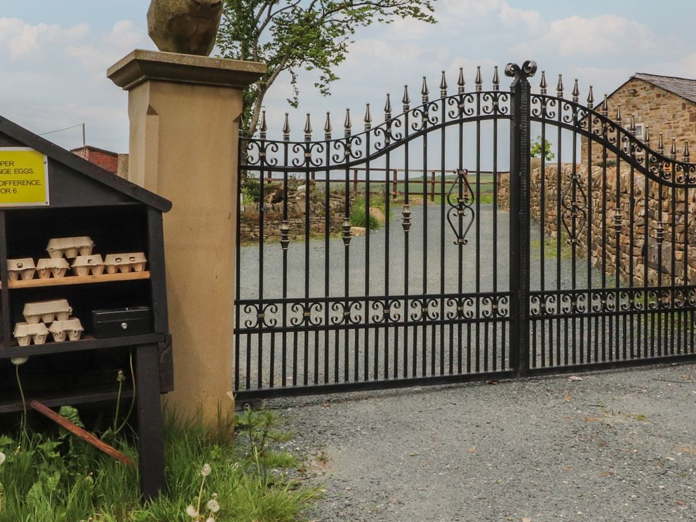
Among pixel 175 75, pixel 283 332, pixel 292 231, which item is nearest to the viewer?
pixel 175 75

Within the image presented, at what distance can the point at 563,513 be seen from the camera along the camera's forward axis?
11.3ft

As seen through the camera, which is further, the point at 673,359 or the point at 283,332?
the point at 673,359

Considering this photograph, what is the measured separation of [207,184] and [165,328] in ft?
3.15

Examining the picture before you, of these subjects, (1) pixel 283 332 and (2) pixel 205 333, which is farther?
(1) pixel 283 332

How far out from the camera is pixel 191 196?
12.9ft

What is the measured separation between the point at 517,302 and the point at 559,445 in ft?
5.06

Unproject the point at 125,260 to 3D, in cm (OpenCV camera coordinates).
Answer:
(-101, 0, 337)

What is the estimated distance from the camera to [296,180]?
20.4 feet

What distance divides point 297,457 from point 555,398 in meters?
2.13

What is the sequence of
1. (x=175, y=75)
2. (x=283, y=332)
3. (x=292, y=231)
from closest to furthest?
1. (x=175, y=75)
2. (x=283, y=332)
3. (x=292, y=231)

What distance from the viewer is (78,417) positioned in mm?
3332

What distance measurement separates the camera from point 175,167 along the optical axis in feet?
12.8

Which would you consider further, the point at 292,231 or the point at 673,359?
the point at 292,231

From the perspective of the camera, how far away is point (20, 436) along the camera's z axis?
3.53m

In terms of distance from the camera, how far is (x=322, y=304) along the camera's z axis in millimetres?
5289

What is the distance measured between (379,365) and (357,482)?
306 centimetres

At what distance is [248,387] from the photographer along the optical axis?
506 cm

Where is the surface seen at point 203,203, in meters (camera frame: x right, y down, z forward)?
(-0.78, -0.31, 3.97)

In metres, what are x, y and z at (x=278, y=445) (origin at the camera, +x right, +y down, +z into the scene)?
(-0.40, 1.06, 4.32)

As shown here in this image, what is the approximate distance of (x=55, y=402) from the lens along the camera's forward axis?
3.24m

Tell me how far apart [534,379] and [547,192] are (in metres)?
8.91

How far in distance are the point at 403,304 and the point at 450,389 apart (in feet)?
2.54
